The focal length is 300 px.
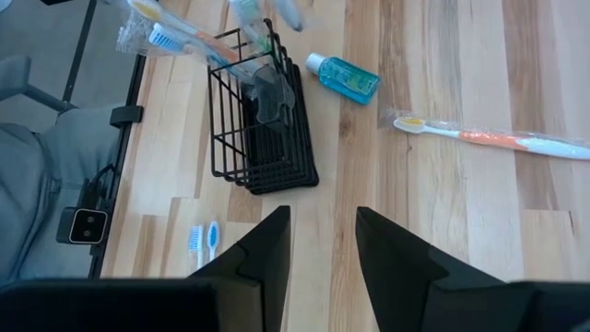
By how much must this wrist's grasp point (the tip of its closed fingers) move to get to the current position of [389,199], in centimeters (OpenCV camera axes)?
(8.9, 1.6, 20.7)

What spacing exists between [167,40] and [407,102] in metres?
0.249

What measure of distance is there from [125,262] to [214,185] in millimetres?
162

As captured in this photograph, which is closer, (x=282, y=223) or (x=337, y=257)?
(x=282, y=223)

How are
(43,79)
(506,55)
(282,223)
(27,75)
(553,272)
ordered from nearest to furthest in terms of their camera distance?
(282,223)
(553,272)
(506,55)
(27,75)
(43,79)

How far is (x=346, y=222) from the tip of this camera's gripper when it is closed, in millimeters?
223

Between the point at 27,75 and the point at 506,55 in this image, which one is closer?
the point at 506,55

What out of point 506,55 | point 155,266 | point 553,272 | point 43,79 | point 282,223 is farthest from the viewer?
point 43,79

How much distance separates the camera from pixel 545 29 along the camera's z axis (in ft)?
1.009

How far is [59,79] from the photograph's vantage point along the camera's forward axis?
1880mm

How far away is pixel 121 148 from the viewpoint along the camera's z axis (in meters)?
0.449

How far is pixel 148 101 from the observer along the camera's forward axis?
1.492ft

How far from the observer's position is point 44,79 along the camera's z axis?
1.923 m

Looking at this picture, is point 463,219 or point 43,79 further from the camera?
point 43,79

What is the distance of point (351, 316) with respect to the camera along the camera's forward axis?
300 mm

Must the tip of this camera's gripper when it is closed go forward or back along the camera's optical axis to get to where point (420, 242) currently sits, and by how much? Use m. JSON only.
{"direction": "back", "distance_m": 0.034}

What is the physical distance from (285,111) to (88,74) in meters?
2.032

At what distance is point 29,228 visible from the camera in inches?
27.12

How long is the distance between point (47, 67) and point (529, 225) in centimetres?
259.4

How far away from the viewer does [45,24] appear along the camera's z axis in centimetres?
206.4

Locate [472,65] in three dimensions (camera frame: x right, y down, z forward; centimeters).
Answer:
(19.3, -11.2, 32.2)

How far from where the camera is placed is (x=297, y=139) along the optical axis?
11.90 inches

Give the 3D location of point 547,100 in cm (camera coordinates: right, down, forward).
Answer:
(24.9, -6.7, 29.2)

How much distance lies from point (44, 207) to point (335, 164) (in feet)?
2.496

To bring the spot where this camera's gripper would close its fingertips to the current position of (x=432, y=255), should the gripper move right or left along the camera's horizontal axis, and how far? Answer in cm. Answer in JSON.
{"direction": "right", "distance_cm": 2.0}

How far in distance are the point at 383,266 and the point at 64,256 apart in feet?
2.781

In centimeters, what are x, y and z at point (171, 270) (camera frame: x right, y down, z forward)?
(-15.6, 13.0, 37.4)
